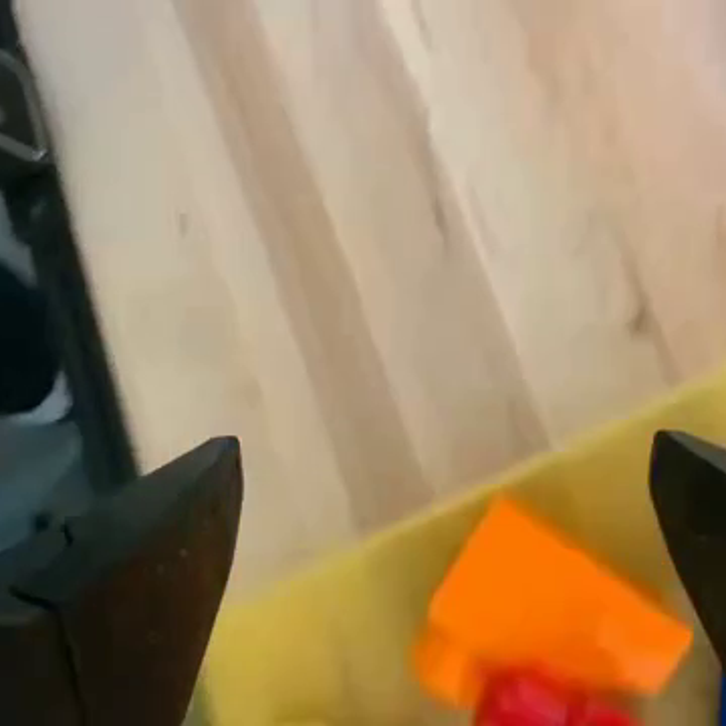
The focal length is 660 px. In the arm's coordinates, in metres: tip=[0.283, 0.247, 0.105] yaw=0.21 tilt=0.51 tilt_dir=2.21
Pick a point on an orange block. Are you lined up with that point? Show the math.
Orange block: pixel (553, 603)
Where the gripper would land: (511, 449)
Offset right in the image ≈ 0.013 m
Offset up in the image ≈ -0.041 m
Image right, in the arm's axes = (cos(yaw), sin(yaw)) = (cos(0.21), sin(0.21)) = (0.978, 0.208)
Image up, in the arm's axes = (-sin(yaw), cos(yaw)) = (-0.208, 0.978)
Move = offset right × image right + offset up × image up = 0.013 × (0.978, 0.208) + (-0.041) × (-0.208, 0.978) = (0.021, -0.037) m
Target = tip + move = (0.283, 0.247) + (0.021, -0.037) = (0.304, 0.210) m
Distance to move = √(0.021² + (-0.037)²) = 0.043 m
Lined up (within 0.02 m)? 0.043 ≥ 0.02, so no
